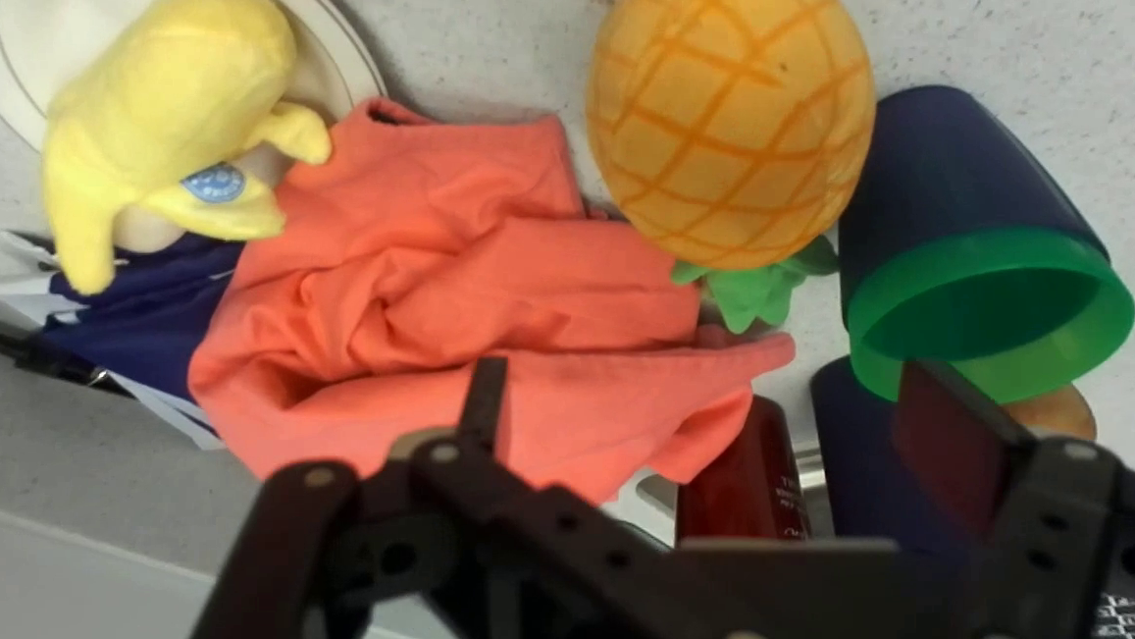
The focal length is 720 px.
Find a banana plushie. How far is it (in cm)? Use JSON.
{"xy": [174, 105], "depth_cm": 21.9}
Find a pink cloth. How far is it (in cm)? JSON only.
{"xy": [439, 264], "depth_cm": 30.3}
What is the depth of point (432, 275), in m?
0.302
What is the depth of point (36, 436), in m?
0.434
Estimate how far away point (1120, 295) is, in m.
0.209
